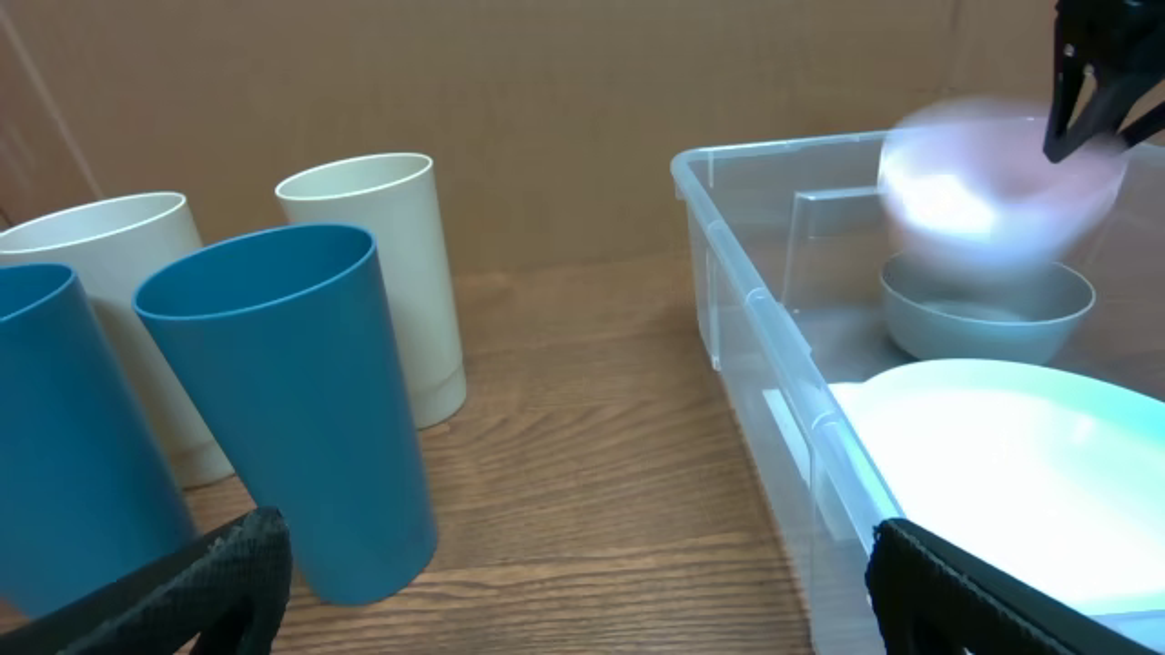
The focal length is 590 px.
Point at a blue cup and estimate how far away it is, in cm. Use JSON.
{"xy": [261, 310], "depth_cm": 19.9}
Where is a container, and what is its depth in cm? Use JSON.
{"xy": [787, 219], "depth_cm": 44.4}
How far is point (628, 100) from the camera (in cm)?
54.5
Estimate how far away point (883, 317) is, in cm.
45.5
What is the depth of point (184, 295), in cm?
24.8
